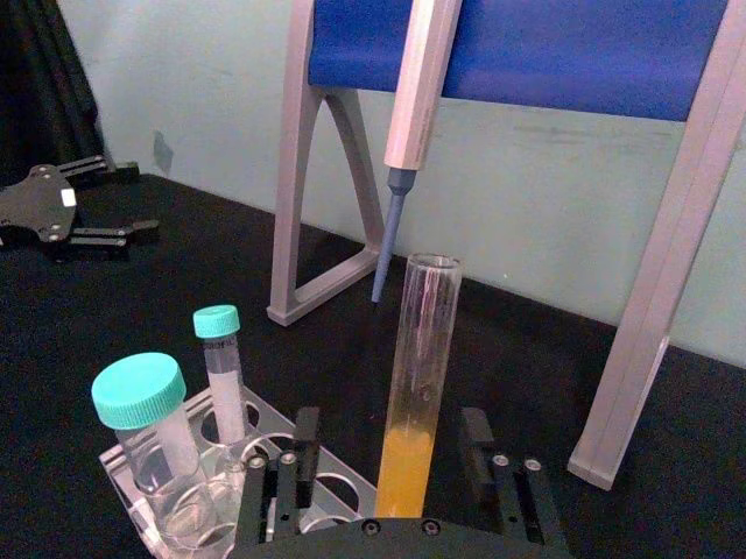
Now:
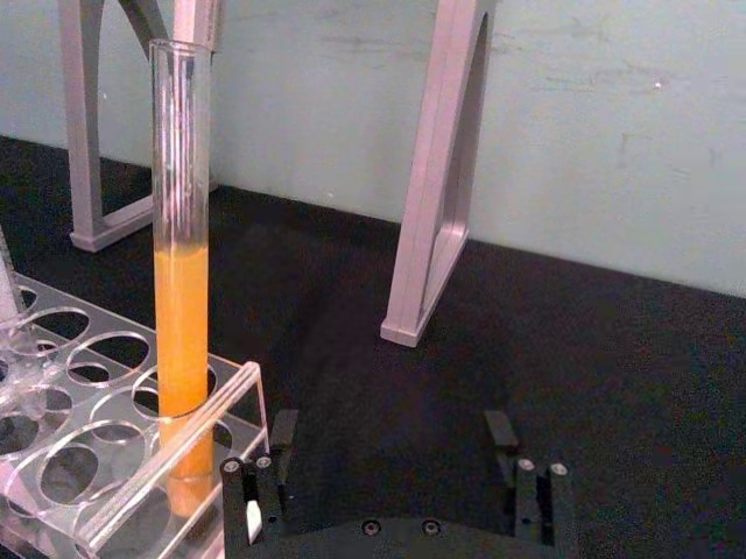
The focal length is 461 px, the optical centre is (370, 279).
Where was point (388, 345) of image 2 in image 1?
[576, 482]
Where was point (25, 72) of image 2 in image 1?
[240, 145]
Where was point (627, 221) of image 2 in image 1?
out of view
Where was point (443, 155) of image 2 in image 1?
[670, 298]
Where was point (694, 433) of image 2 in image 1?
out of view
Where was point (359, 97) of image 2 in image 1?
[551, 186]
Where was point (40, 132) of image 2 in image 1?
[244, 193]
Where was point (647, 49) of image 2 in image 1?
out of view
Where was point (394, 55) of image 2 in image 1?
[596, 147]
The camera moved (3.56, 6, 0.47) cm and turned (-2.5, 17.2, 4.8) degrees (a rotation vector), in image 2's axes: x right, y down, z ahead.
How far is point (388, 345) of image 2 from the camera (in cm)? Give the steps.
In image 1: (576, 482)
Lens distortion: small
With the camera's turn undone = (576, 482) rotated by (2.5, -17.2, -4.8) degrees = (437, 432)
Disparity in y = 432 - 345 = 87 px
Pixels from centre = 432 - 279 = 153 px
Depth = (focal length * move down - pixels from centre * move ahead) / disparity = (461 * 6 - 153 * 0.47) / 87 = (2766 - 71.91) / 87 = 2694.09 / 87 = 31.0 cm
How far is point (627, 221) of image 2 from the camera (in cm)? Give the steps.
In image 1: out of view, so can't triangulate
Depth: about 38.5 cm
